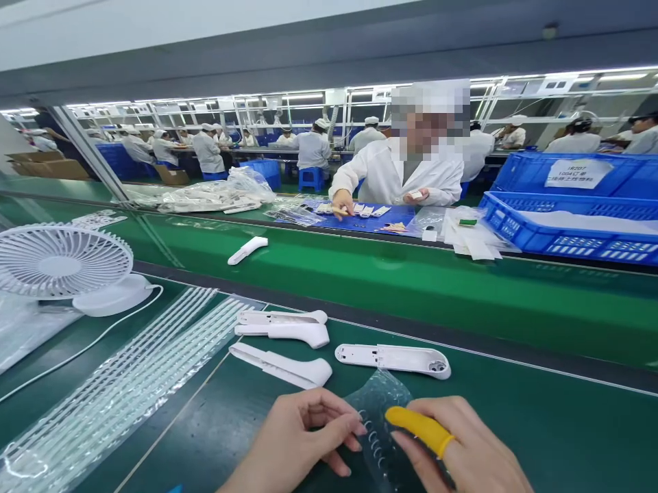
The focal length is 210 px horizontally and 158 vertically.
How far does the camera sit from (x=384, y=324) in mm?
351

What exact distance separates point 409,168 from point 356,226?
17.93 inches

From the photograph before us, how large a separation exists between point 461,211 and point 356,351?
690mm

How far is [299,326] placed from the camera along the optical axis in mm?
323

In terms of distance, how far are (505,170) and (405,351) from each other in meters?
1.96

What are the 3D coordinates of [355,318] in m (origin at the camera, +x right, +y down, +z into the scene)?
(0.044, 0.161, 0.364)

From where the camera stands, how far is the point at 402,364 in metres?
0.29

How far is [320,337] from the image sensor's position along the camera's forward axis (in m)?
0.31

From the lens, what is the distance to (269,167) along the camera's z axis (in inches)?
121.24

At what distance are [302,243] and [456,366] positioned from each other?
0.47 meters

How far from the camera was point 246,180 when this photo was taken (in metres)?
0.80

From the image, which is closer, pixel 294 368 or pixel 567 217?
pixel 294 368

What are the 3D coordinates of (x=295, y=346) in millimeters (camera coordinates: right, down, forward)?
(-50, 198, 319)

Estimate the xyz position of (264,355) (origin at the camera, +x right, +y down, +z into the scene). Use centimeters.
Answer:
(-8.6, 19.3, 28.2)

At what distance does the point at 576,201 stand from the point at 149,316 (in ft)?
4.29

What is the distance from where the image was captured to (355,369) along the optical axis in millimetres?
289

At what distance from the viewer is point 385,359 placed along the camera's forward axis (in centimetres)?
29.1

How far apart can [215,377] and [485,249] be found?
0.65m

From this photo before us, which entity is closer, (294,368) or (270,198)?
(294,368)

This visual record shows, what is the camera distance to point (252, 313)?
35.2 cm
